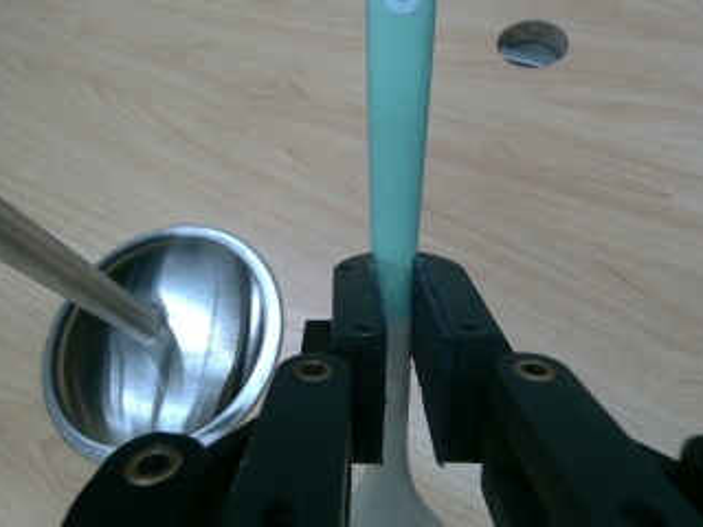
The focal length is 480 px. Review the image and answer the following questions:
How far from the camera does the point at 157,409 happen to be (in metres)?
0.261

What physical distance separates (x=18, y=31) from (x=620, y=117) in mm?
524

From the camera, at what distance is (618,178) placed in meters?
0.284

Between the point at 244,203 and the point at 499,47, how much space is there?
22.1cm

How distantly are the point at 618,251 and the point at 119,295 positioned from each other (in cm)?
26.4

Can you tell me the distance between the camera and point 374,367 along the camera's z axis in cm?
7.6

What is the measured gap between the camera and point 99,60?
16.26 inches

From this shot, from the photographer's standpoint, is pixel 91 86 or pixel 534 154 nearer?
pixel 534 154

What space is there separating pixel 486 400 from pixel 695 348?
220mm

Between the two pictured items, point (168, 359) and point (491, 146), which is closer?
point (168, 359)

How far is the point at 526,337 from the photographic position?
0.250m

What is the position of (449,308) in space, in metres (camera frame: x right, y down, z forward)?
(0.017, 0.008, 0.081)

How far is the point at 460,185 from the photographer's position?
0.298 metres

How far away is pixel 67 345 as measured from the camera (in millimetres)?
288

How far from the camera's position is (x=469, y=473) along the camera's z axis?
0.739 feet

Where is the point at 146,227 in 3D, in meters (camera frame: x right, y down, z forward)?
(-0.139, -0.025, 0.322)

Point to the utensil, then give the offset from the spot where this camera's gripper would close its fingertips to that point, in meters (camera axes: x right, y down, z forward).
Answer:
(398,141), offset (-0.001, -0.028, -0.028)

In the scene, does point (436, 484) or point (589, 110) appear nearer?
point (436, 484)
